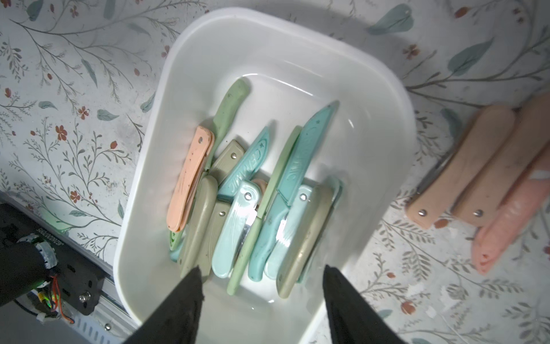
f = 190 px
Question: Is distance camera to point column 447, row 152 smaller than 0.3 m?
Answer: yes

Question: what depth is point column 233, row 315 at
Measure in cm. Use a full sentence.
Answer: Relative to the camera, point column 233, row 315 sits at a depth of 19.5 cm.

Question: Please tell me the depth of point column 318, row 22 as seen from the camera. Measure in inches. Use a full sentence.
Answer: Seen from the camera, point column 318, row 22 lies at a depth of 6.5 in.

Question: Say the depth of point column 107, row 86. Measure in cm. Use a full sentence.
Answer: Along the camera's viewing axis, point column 107, row 86 is 21.9 cm out.

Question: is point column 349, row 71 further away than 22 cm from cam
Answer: no

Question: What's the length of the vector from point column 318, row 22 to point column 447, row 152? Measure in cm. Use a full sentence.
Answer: The distance from point column 318, row 22 to point column 447, row 152 is 14.6 cm.

